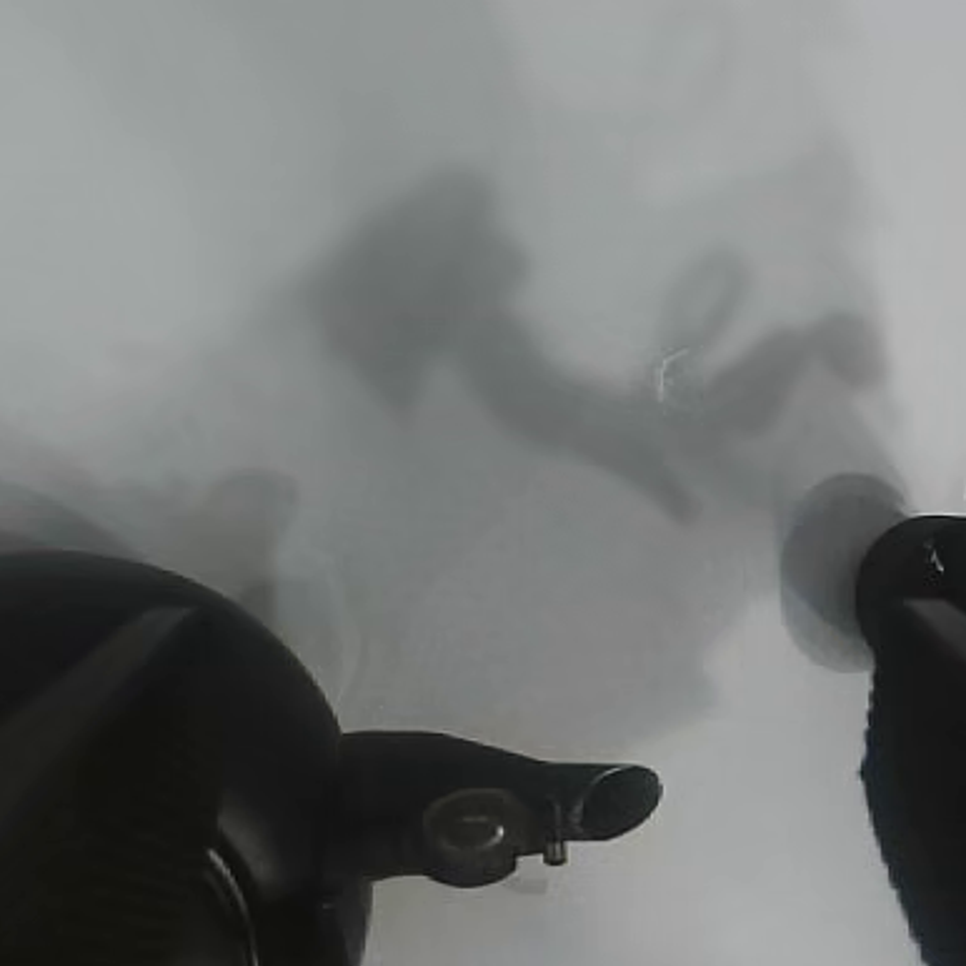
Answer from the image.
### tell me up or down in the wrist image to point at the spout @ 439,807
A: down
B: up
A: down

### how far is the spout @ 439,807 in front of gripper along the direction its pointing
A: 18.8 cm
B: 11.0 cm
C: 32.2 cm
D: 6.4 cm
B: 11.0 cm

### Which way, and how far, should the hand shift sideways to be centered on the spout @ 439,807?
1.9 cm left.

